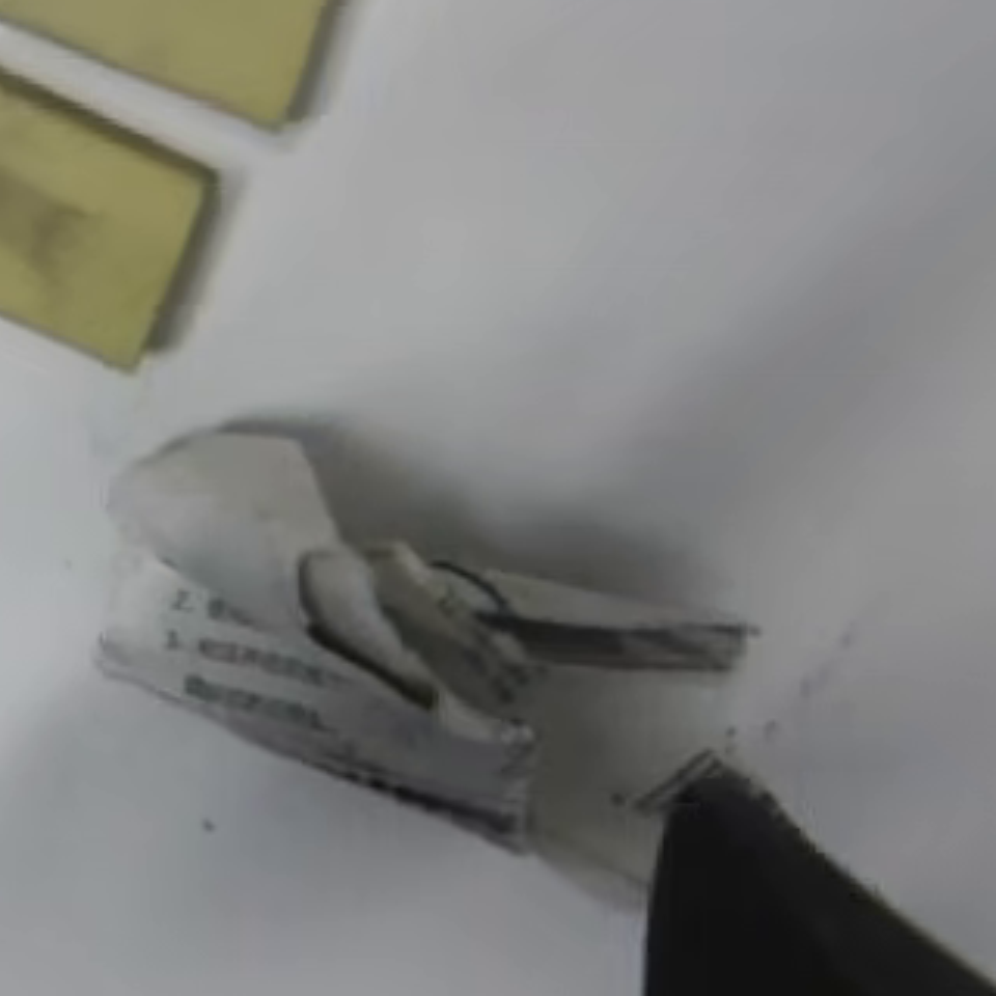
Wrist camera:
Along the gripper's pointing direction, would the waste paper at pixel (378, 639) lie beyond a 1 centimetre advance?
Yes.
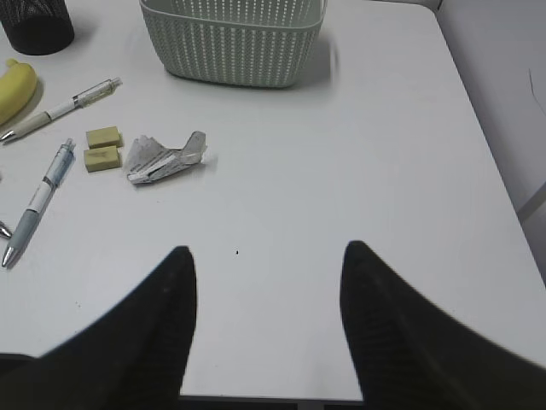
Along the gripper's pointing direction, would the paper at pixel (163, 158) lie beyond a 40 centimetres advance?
No.
